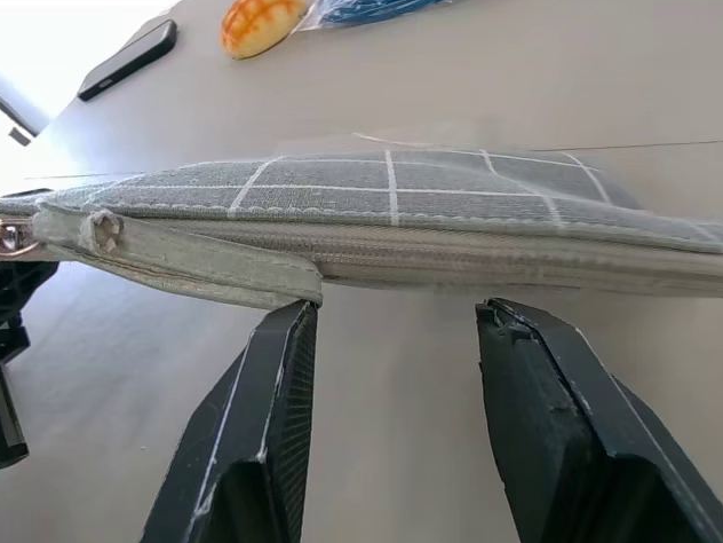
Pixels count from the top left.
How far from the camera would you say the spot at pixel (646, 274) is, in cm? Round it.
Depth: 10cm.
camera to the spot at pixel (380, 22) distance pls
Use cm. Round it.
The camera is 39cm from the spot at pixel (380, 22).
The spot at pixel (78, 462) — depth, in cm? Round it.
Around 24cm.
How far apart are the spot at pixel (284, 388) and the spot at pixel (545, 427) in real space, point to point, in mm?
I'd say 37mm.
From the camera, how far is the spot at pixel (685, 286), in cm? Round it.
Looks like 10cm.
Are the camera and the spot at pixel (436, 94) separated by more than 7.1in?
Yes.
